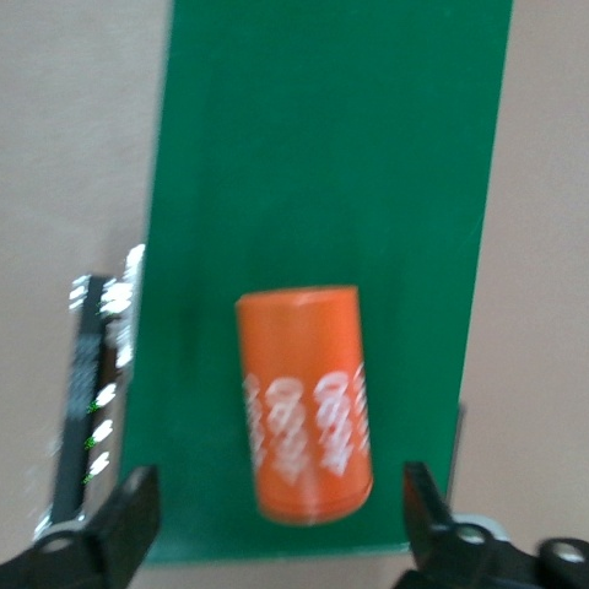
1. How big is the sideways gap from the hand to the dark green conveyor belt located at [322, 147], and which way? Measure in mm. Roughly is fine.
14mm to the right
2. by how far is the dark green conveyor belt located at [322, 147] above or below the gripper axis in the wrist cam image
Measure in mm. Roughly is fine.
123mm up
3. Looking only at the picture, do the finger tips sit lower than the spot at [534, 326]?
yes
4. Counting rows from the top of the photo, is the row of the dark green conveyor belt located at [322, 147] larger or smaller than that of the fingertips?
smaller
